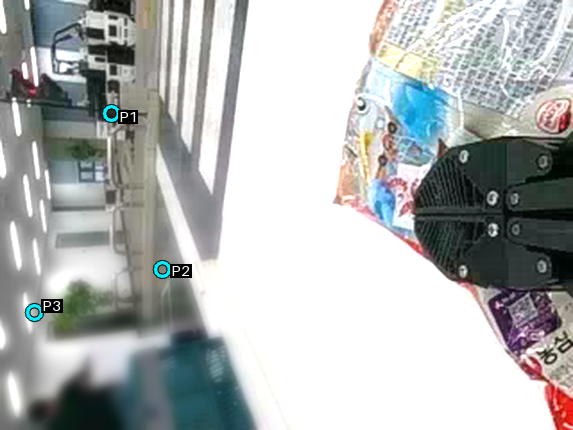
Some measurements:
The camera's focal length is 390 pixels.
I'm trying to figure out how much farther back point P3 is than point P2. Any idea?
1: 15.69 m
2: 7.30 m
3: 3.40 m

3: 3.40 m

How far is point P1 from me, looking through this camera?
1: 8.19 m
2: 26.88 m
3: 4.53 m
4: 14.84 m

1: 8.19 m

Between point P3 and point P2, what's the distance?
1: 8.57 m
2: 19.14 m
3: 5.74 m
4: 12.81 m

3: 5.74 m

